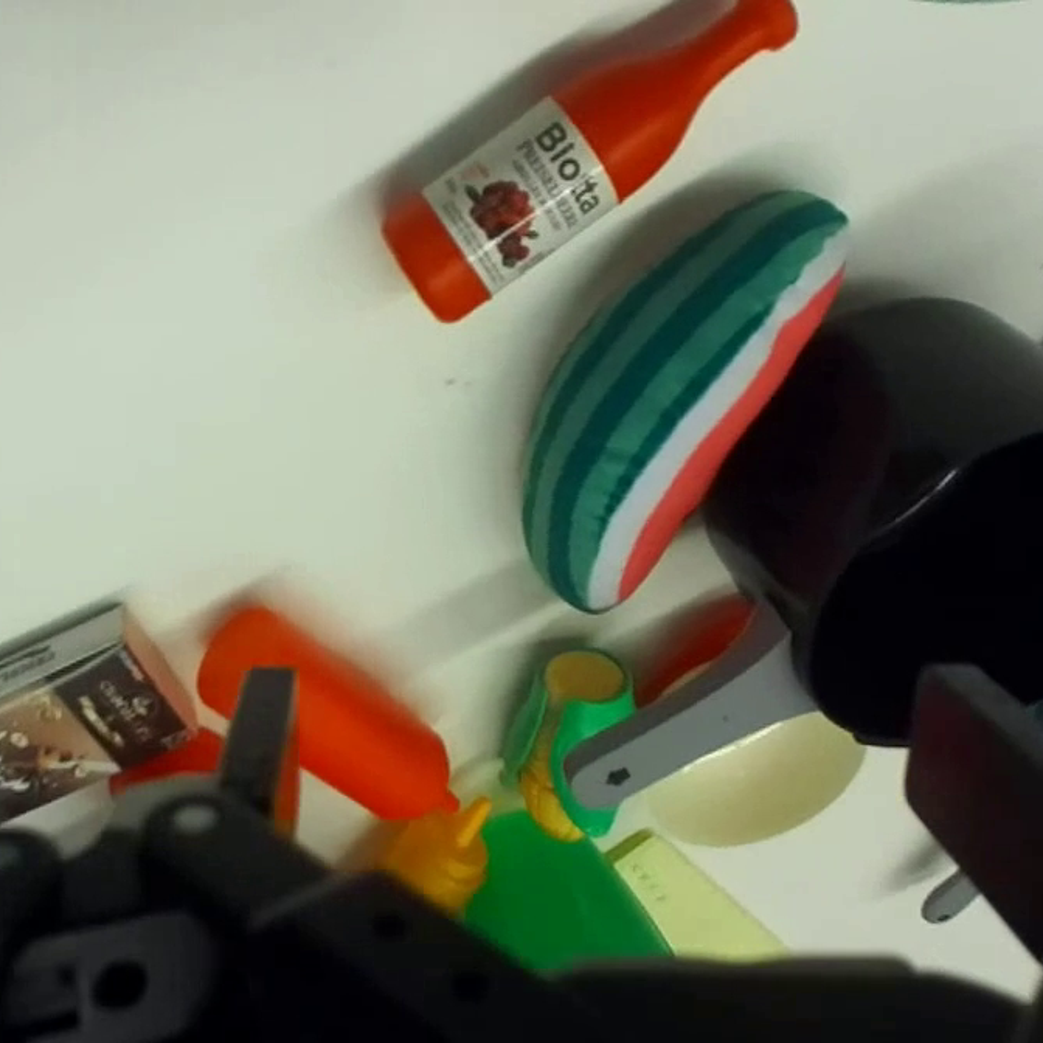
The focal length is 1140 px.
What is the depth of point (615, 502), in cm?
31.0
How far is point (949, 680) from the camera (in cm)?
15.0
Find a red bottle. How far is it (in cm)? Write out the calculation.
Position in the image: (584, 149)
Opposite edges: (562, 89), (635, 191)
Apparent size = √((635 - 562)² + (191 - 89)²) = 125 px
Physical size ≈ 3.0 cm
Distance = focal length × physical size / apparent size = 1140 × 3.0 / 125 = 27.4 cm
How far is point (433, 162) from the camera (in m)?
0.295
